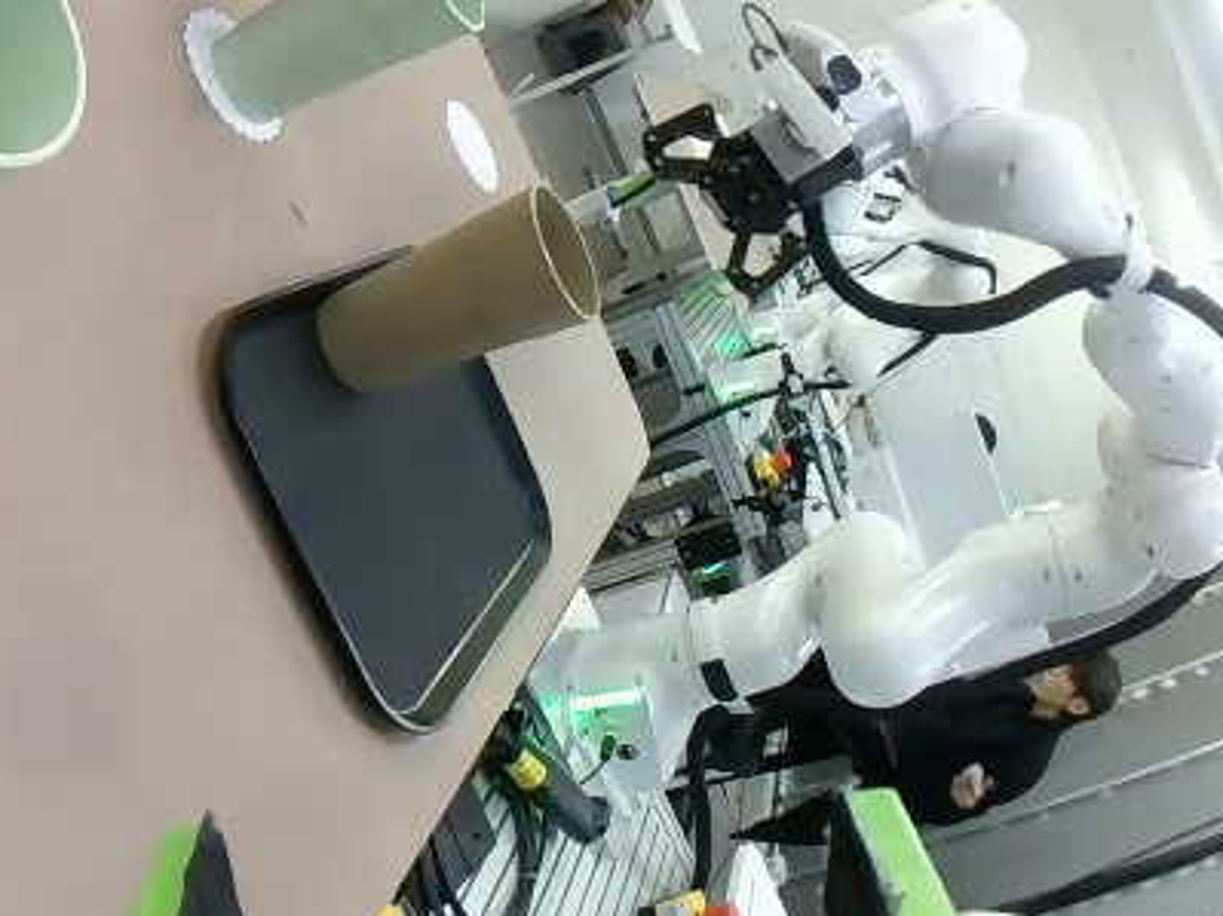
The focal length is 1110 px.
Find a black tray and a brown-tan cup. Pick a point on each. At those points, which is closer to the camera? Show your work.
Black tray: at (406, 494), depth ≈ 69.4 cm
Brown-tan cup: at (507, 280), depth ≈ 60.2 cm
Comparison: 60.2 < 69.4
Answer: brown-tan cup
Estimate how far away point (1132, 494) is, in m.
0.94
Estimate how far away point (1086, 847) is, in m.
3.72
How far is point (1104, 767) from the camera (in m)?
4.08
